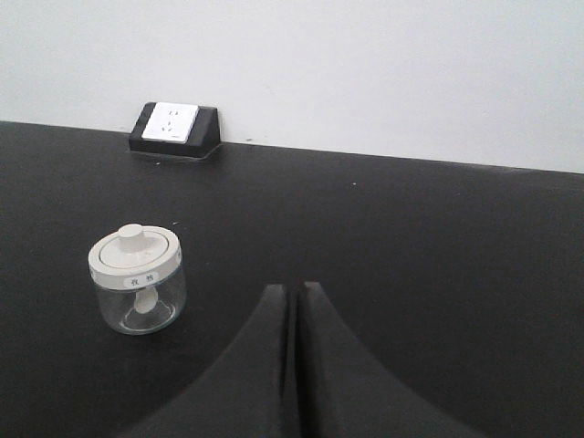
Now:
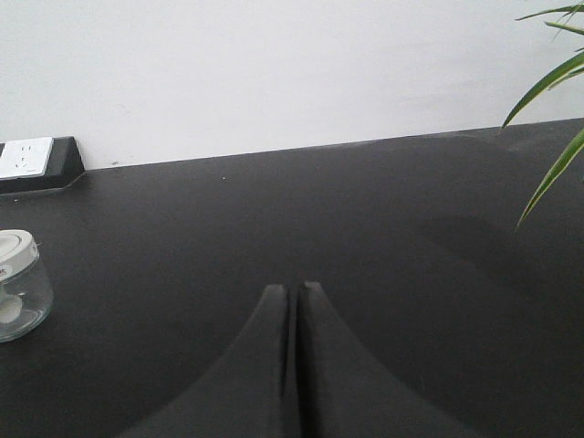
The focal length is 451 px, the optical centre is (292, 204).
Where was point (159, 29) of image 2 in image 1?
[321, 14]
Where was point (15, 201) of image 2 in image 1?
[157, 164]
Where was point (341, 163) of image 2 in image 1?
[488, 192]
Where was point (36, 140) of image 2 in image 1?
[184, 106]
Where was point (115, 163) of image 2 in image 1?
[249, 140]
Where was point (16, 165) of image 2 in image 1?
[163, 128]
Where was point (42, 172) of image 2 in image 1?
[184, 140]
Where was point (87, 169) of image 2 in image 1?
[222, 141]
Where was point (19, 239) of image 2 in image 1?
[167, 242]
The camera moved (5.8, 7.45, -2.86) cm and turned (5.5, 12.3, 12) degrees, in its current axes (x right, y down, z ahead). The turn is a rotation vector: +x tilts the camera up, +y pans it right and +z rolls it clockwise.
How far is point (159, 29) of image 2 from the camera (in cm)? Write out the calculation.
Same point in image 1: (321, 14)
Lens distortion: small
With the camera's turn undone = (321, 14) rotated by (-5.5, -12.3, -12) degrees = (190, 68)
Shift in y = 68 - 29 = 39 px
Pixels from centre = 68 - 204 = -136 px
Depth = (focal length × move down - pixels from centre × move ahead) / shift = (451 × 7.45 - (-136) × (-2.86)) / 39 = (3359.95 - 388.96) / 39 = 2970.99 / 39 = 76.2 cm
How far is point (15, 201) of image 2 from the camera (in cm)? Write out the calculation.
Same point in image 1: (157, 164)
Lens distortion: small
With the camera's turn undone = (157, 164) rotated by (-5.5, -12.3, -12) degrees = (42, 248)
Shift in y = 248 - 201 = 47 px
Pixels from centre = 248 - 204 = 44 px
Depth = (focal length × move down - pixels from centre × move ahead) / shift = (451 × 7.45 - 44 × (-2.86)) / 47 = (3359.95 - (-125.84)) / 47 = 3485.79 / 47 = 74.2 cm
